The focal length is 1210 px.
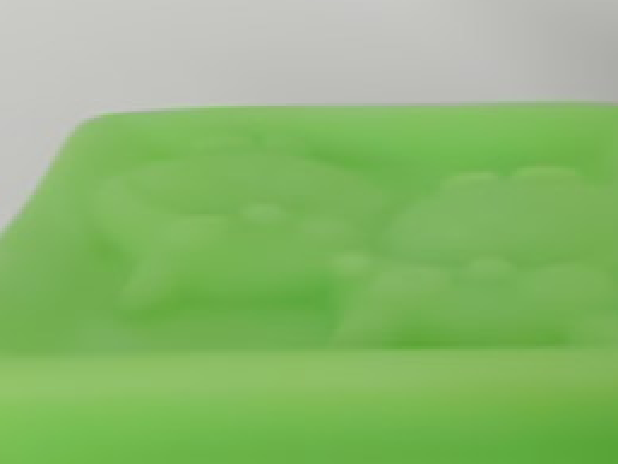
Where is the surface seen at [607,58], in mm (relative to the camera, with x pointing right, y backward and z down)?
(60, -242, -35)

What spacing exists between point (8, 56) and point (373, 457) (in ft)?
0.643

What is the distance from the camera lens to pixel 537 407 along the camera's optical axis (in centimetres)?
7.2

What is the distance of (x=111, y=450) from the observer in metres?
0.074

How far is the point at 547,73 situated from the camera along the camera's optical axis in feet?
0.801

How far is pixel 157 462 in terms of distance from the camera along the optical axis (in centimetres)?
7.4

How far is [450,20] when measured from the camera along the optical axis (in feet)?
0.793

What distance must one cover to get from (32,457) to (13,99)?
190 millimetres

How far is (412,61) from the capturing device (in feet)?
0.805

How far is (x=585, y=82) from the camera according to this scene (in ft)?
0.801

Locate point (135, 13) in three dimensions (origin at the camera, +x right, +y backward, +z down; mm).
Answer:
(-35, -246, -44)

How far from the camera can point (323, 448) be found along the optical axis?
0.239 feet

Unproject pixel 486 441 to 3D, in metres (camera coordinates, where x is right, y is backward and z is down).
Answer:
(0.011, -0.072, 0.012)

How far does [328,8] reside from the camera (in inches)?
9.56
